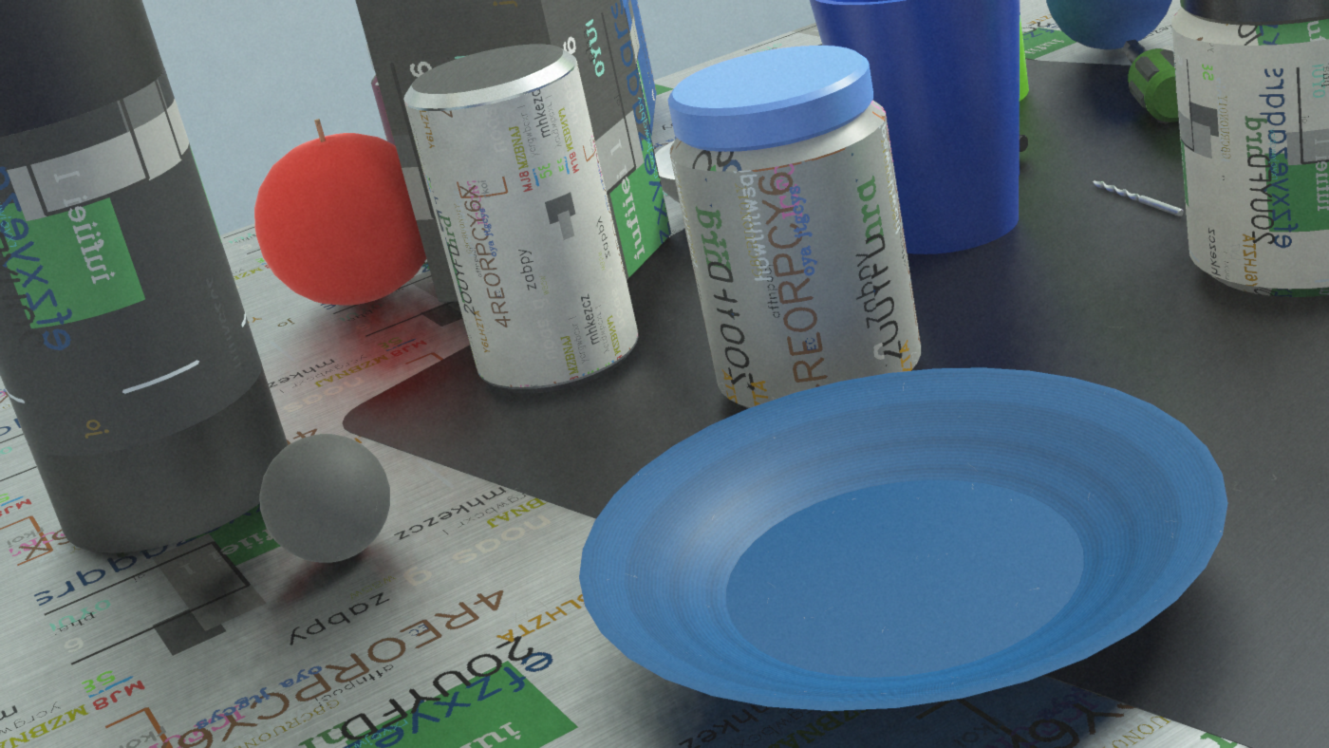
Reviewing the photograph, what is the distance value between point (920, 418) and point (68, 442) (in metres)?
0.293

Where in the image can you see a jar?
[793, 222]

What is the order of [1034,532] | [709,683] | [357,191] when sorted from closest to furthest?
[709,683] < [1034,532] < [357,191]

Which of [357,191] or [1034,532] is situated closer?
[1034,532]

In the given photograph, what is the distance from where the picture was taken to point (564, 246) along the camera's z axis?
64.3 centimetres

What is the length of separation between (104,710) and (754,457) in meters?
0.215

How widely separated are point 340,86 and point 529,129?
3.577 metres

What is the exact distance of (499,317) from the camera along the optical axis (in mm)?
654

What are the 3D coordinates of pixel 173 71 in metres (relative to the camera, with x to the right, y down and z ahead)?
(-1.114, -0.685, 3.907)

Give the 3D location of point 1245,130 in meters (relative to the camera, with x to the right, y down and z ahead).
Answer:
(0.199, -0.083, 0.590)

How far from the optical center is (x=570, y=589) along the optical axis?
0.533 metres

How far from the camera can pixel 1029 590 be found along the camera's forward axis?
0.475 m

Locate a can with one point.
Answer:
(524,216)

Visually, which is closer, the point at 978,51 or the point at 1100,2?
the point at 978,51

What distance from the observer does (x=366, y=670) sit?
51.4cm

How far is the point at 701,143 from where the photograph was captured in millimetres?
570

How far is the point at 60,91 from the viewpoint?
55.2 cm

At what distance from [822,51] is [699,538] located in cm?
18.3

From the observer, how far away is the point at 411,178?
0.754 m
